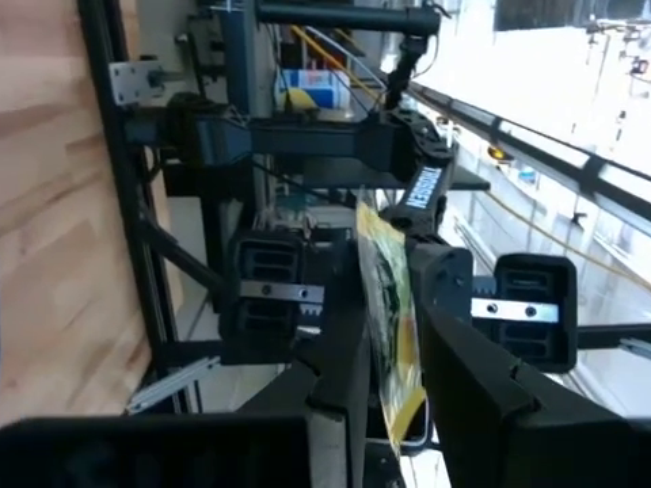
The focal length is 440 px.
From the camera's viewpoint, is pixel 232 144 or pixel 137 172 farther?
pixel 137 172

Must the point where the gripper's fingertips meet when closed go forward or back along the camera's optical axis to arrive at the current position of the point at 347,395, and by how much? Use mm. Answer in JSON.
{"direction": "back", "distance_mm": 44}

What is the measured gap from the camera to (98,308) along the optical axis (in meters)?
0.56

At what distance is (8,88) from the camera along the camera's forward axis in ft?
1.36

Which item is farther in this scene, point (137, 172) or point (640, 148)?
point (640, 148)

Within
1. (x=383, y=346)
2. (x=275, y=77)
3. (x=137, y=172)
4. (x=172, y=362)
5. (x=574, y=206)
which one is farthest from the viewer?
(x=574, y=206)

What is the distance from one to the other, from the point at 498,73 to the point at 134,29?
3.81 meters

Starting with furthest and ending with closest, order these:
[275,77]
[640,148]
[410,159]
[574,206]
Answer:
1. [574,206]
2. [640,148]
3. [275,77]
4. [410,159]

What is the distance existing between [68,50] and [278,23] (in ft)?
1.81

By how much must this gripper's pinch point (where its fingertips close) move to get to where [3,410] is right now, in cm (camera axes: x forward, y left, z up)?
(28.7, 29.4, -12.3)

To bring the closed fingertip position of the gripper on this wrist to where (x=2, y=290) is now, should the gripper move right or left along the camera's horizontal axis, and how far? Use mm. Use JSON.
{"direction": "left", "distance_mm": 298}

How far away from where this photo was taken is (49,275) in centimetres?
46.5

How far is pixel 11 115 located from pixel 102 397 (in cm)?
34.0

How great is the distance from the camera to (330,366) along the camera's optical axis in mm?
73

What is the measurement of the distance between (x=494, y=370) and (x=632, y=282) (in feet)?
9.74

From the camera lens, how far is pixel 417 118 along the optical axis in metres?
0.54

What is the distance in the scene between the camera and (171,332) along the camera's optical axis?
0.75m

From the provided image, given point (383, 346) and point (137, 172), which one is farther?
point (137, 172)

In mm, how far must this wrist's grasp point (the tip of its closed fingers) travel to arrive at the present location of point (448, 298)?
114

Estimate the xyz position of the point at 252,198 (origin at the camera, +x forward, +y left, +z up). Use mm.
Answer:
(990, 158, 100)

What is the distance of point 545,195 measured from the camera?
3215 millimetres

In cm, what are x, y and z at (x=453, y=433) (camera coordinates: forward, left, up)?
(7.9, -2.4, -3.5)

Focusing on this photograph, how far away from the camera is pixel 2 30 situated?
409 mm

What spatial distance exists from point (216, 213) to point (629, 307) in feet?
8.29

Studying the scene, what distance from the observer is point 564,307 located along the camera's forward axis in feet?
0.72

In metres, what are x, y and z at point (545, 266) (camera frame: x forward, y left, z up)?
(0.230, -0.121, -0.012)
